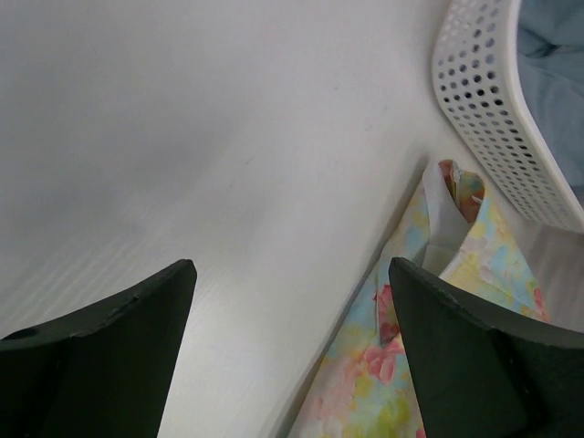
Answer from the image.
Which is at less depth: the spot at pixel (14,261) or the spot at pixel (332,319)?
A. the spot at pixel (332,319)
B. the spot at pixel (14,261)
=> B
The spot at pixel (199,159) and the spot at pixel (440,49): which of them is farther from the lens?
A. the spot at pixel (440,49)
B. the spot at pixel (199,159)
=> A
Between the spot at pixel (355,135) and the spot at pixel (332,319), what's the distance?
A. 29 cm
B. 15 cm
C. 55 cm
D. 104 cm
=> B
What's the distance from my viewpoint to the spot at pixel (389,71)?
A. 54 cm
B. 30 cm
=> B
Estimate depth: the spot at pixel (279,119).
A. 25 cm
B. 17 cm
=> A
